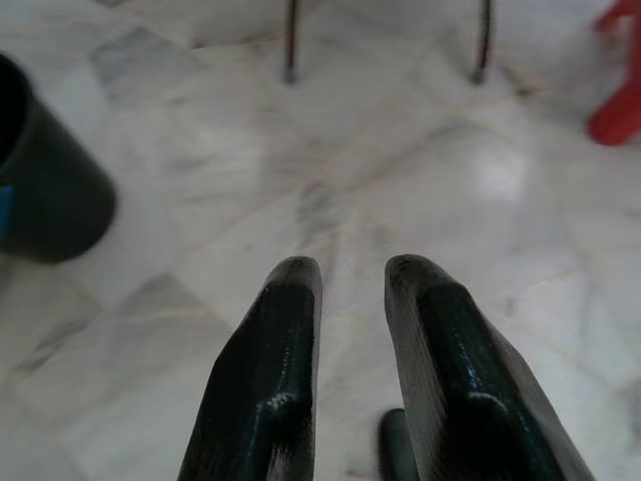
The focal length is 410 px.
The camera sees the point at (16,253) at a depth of 74.7 centimetres.
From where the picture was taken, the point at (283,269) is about 8.3 centimetres away.
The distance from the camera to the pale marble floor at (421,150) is 83.0 centimetres.
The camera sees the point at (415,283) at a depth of 7.8 centimetres.
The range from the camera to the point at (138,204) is 82.8 centimetres.
